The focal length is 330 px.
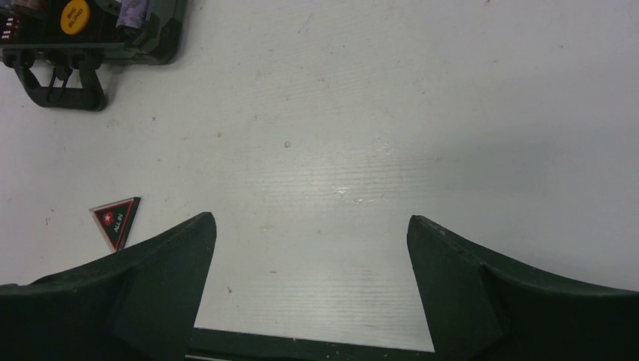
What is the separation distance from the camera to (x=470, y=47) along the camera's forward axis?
0.269 m

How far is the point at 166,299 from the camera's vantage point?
0.326 feet

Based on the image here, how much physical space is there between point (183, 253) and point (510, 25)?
29.3cm

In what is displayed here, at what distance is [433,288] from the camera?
0.382 feet

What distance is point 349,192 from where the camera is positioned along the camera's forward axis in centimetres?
28.8

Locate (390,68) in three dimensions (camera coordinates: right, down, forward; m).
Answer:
(0.065, -0.099, 0.289)

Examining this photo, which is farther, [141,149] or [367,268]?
[141,149]

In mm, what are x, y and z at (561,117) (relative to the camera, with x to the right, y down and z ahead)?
(183, -47, 242)

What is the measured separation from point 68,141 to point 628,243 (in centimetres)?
57.2

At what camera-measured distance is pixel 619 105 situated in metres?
0.231

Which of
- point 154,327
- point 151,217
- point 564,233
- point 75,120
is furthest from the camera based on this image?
point 75,120

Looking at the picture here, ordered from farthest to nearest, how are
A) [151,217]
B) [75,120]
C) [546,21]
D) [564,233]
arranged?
[75,120] > [151,217] > [546,21] > [564,233]

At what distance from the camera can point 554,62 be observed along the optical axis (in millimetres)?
248

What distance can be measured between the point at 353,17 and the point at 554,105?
18.5cm

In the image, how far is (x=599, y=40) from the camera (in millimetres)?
240

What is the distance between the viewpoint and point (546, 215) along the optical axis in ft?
0.780

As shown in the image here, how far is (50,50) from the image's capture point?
1.216ft

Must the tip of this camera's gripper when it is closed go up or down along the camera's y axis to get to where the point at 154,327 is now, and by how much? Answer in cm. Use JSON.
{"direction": "down", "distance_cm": 2.4}

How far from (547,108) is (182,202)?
13.40 inches

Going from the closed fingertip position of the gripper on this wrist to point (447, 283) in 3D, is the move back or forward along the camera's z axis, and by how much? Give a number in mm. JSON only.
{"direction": "back", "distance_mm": 46}

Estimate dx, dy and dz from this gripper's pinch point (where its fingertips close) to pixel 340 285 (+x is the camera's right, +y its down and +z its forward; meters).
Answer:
(0.023, 0.072, 0.131)

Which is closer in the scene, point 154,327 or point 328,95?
point 154,327

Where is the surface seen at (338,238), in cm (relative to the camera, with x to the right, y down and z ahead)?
(1.9, 5.1, 28.6)

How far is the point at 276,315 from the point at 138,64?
0.329m

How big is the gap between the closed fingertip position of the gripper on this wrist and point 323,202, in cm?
14.5

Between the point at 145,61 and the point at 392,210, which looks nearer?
the point at 392,210

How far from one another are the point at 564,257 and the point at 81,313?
0.281 m
